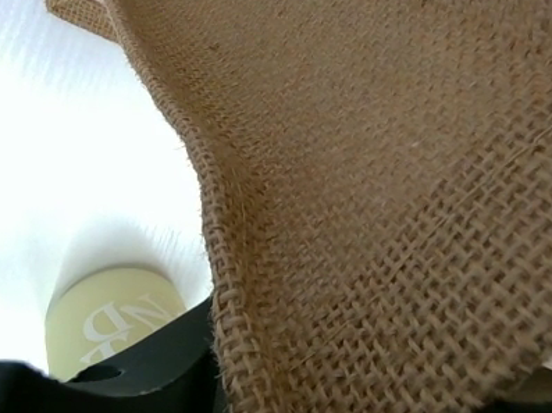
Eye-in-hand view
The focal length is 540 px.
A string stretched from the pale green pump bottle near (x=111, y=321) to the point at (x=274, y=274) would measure 8.2 in.
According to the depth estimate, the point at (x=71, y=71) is 10.2 in from the camera.
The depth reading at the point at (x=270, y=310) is 3.4 in.
